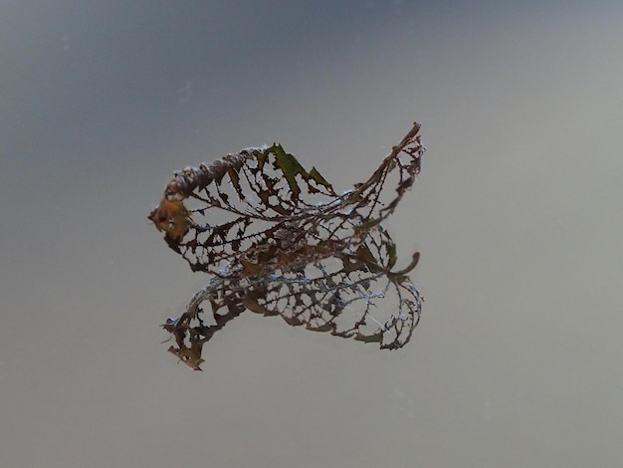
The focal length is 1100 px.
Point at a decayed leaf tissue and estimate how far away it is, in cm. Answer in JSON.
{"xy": [291, 246], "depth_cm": 21.8}
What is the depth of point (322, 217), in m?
0.224
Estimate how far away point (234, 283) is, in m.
0.198
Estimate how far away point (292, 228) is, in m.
0.226
